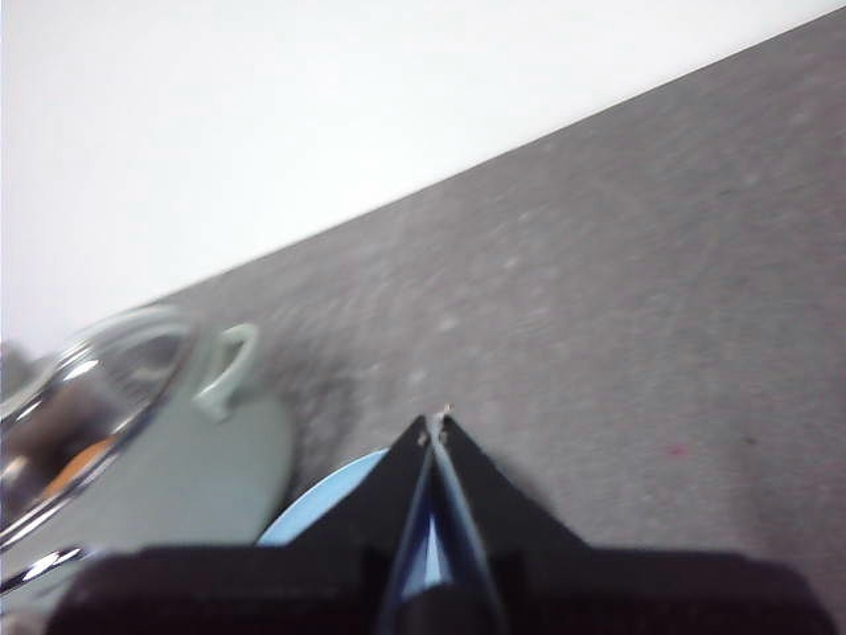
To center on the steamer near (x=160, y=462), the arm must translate left.
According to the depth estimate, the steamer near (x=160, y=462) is 342 millimetres from the camera.
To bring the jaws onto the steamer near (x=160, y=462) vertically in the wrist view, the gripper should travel 129 millimetres down.
